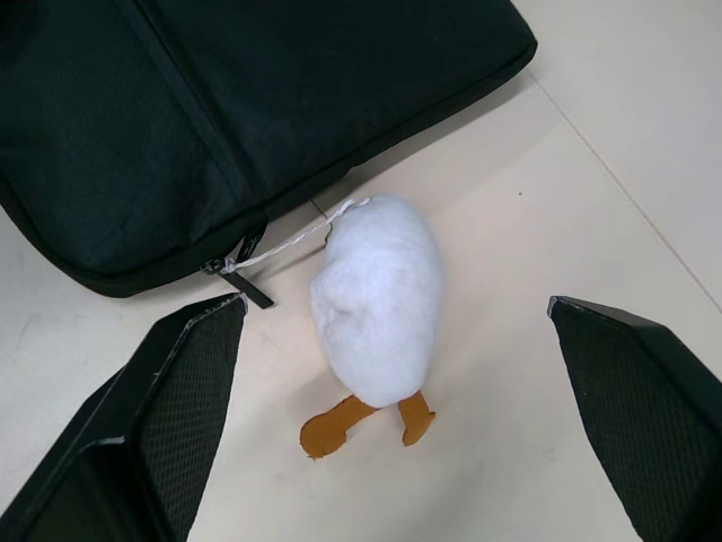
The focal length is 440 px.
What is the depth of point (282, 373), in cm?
20.0
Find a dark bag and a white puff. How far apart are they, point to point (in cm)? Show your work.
Dark bag: at (166, 127), depth ≈ 18.7 cm
White puff: at (377, 290), depth ≈ 17.8 cm
Gap across the image ≈ 11.3 cm
Depth gap = 18.7 − 17.8 = 0.9 cm
Distance = √(gap across the image² + depth gap²) = √(11.3² + 0.9²) = 11.3 cm
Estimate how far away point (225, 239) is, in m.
0.193
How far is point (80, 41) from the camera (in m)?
0.191
